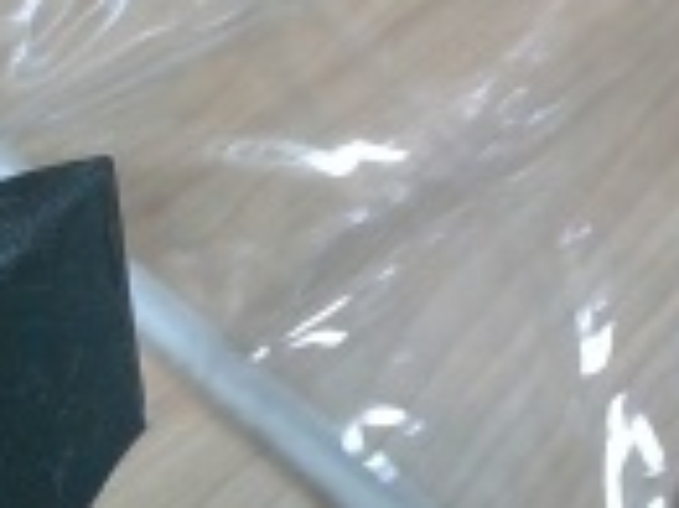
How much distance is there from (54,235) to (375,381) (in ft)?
0.545

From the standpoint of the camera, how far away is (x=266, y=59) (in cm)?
31.1

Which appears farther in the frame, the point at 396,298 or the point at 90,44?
the point at 90,44

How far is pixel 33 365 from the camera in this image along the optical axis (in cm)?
8.0

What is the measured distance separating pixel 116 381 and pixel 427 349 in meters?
0.162

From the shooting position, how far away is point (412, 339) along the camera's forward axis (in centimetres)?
25.0

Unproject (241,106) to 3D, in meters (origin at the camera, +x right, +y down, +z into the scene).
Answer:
(-0.024, -0.038, 0.300)

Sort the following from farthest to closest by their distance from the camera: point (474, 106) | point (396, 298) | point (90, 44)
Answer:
1. point (90, 44)
2. point (474, 106)
3. point (396, 298)

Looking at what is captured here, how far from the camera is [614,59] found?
0.303 m

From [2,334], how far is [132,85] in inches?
9.34

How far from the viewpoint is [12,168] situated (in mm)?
285

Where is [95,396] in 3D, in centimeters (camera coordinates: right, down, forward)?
(-1.7, 1.0, 8.8)

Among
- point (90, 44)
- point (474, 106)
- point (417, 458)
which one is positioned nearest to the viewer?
point (417, 458)

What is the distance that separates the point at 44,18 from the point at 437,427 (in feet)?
0.552

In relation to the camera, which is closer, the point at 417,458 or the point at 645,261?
the point at 417,458

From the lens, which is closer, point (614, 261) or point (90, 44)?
point (614, 261)

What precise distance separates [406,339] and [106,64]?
0.392ft

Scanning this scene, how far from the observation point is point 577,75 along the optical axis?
0.300m

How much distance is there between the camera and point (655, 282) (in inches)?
9.97

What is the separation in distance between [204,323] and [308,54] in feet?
0.296

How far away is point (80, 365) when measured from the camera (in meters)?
0.085

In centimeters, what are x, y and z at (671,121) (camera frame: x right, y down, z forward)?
(8.7, -3.5, 28.6)

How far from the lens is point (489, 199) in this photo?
0.273m
